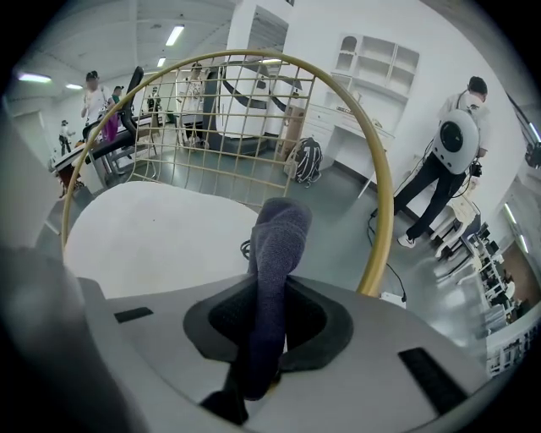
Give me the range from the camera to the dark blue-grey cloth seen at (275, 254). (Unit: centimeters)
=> About 7.9 cm.
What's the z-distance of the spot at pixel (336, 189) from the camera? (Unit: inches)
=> I'd estimate 52.2 in.
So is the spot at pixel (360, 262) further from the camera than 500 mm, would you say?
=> yep
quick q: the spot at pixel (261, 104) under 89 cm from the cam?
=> nope
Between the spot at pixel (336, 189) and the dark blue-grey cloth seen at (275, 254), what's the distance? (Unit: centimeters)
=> Best guess: 146.8 cm.
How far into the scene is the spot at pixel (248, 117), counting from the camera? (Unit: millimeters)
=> I'd estimate 1156 mm.
